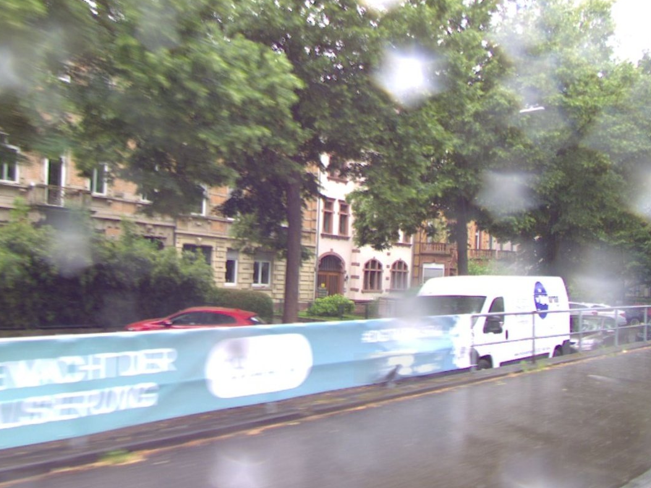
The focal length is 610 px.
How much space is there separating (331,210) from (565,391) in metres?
33.8

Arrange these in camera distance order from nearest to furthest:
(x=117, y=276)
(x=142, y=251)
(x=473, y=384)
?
(x=473, y=384), (x=117, y=276), (x=142, y=251)

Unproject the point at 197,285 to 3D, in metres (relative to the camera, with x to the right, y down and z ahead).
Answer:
(-4.91, 1.53, 23.06)

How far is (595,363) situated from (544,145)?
17292mm

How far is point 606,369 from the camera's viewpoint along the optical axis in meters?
10.1

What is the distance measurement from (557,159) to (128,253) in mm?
17808

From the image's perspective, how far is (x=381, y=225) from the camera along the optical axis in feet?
93.7

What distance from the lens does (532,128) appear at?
2429 centimetres

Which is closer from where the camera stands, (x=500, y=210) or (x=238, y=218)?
(x=238, y=218)

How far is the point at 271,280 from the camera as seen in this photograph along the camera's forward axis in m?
37.1

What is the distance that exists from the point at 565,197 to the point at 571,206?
50 centimetres

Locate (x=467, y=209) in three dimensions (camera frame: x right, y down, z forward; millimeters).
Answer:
(5931, -1378, 27762)

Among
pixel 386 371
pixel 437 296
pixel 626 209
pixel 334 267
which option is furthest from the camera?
pixel 334 267

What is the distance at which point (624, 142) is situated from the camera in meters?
25.3

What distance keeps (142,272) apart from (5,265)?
5278 mm

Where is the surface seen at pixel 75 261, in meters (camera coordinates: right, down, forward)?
(-8.27, 0.54, 19.37)

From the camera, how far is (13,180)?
24.3 m

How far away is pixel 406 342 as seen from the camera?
7455 millimetres

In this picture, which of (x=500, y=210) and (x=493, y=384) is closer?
(x=493, y=384)

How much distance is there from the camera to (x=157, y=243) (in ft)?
83.9

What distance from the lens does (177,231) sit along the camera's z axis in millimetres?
30998

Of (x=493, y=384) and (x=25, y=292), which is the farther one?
(x=25, y=292)

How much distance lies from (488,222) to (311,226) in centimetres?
1645
